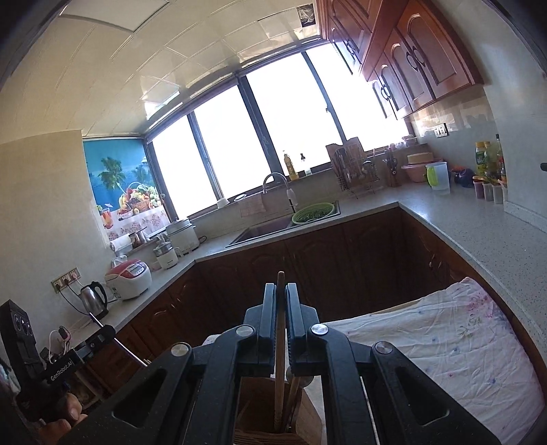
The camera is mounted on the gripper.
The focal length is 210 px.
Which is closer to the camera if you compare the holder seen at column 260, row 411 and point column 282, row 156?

The holder seen at column 260, row 411

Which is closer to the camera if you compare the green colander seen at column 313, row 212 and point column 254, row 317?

Point column 254, row 317

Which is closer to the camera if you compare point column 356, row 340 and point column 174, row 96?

Point column 356, row 340

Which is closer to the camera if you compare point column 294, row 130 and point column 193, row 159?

Point column 294, row 130

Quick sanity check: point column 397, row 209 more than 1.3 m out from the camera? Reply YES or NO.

NO

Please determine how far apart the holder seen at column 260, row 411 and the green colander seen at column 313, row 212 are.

1.29 m

